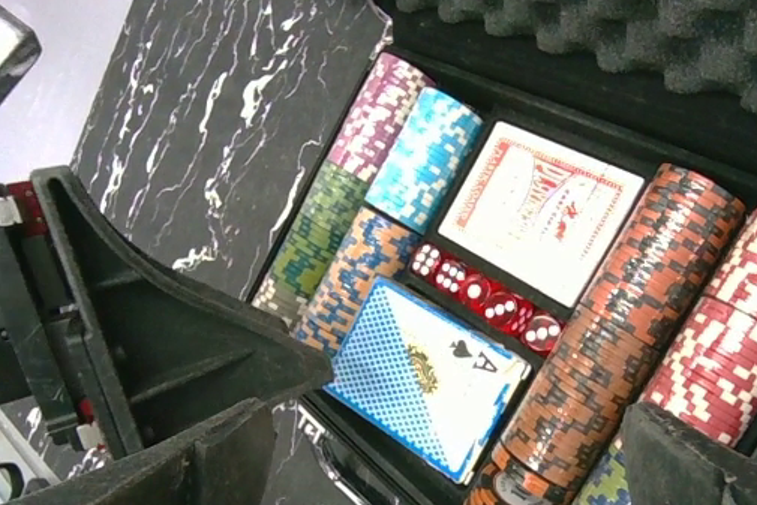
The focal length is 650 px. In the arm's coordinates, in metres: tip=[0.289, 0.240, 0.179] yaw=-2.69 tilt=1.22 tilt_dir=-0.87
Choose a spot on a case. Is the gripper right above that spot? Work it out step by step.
Case: pixel (514, 35)
Going straight down, the gripper lands at: (664, 461)
Gap right in the picture ≈ -0.039 m
Gap up in the picture ≈ 0.203 m
Picture right, in the arm's axes = (cos(yaw), sin(yaw)) = (cos(-2.69), sin(-2.69)) = (-0.900, -0.436)
Picture up, in the arm's axes = (-sin(yaw), cos(yaw)) = (0.436, -0.900)
Move = gap right × picture right + gap up × picture up = -0.039 × (-0.900, -0.436) + 0.203 × (0.436, -0.900) = (0.124, -0.166) m
Target = tip + move = (0.289, 0.240) + (0.124, -0.166) = (0.413, 0.074) m
Distance to move = √(0.124² + (-0.166)²) = 0.207 m
Lined up (within 0.02 m)? 0.207 ≥ 0.02, so no
